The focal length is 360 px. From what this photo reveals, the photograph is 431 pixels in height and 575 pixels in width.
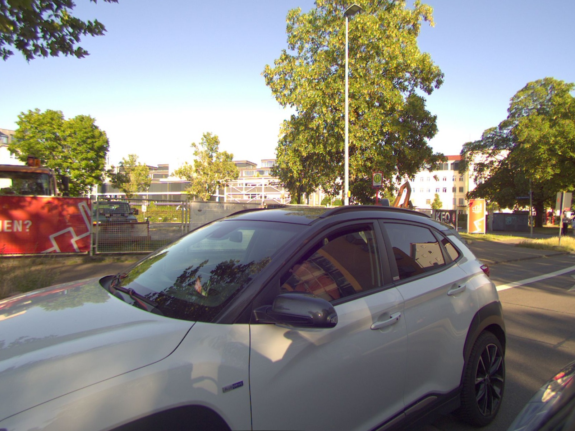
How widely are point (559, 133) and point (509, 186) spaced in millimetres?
17322

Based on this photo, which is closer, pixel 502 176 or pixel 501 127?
pixel 501 127

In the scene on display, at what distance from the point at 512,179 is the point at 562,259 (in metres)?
30.8

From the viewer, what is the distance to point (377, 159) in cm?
1520

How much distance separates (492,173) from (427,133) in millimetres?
28859

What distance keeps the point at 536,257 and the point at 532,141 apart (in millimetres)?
9327

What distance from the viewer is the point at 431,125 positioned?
1574 centimetres

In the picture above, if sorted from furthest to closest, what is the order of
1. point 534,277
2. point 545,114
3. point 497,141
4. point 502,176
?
point 502,176 > point 497,141 > point 545,114 > point 534,277

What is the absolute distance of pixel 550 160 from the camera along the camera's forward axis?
23444 mm

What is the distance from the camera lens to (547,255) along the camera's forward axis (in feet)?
52.5

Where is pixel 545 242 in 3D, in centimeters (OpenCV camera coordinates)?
(1328, 136, 1931)

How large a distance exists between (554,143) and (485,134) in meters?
20.1

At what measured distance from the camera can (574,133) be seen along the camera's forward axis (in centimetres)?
2032

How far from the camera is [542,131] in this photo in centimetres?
2114

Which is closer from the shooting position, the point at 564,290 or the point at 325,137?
the point at 564,290

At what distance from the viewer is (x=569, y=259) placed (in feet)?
47.3

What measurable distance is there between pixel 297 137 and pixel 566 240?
53.6 feet

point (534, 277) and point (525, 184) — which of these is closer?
point (534, 277)

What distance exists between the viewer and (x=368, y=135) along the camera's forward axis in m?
15.7

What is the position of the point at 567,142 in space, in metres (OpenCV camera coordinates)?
(15.45, -3.88, 20.74)

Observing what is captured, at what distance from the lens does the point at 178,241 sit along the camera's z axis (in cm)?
250

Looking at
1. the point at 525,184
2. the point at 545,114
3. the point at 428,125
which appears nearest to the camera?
the point at 428,125

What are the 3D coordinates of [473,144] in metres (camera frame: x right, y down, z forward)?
(20.30, -7.49, 40.40)
